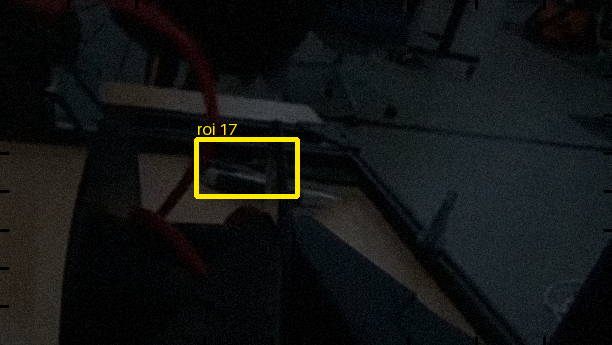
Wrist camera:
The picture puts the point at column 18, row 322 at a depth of 0.398 m.
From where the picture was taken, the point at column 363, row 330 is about 0.067 m away.
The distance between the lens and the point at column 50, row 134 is 0.601 m.
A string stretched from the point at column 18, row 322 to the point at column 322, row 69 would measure 3.081 m.
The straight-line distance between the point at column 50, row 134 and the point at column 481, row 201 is 2.376 m.
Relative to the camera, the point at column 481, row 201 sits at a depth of 2.767 m.
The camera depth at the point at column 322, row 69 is 3.399 m.
